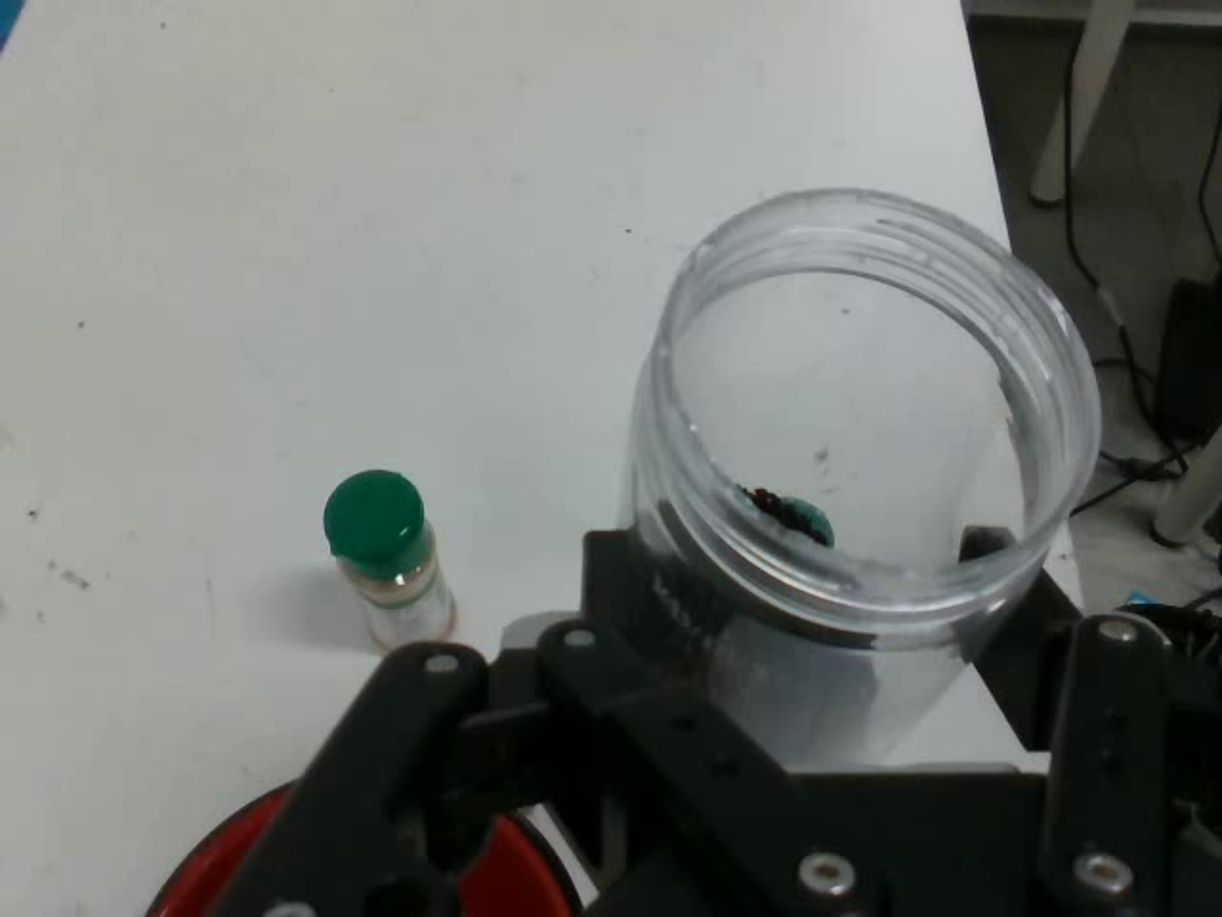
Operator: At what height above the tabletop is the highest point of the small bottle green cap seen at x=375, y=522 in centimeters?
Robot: 10.3
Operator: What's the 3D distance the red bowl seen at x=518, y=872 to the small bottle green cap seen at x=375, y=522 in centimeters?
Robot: 13.2
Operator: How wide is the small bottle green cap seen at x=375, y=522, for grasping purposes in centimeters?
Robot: 3.4
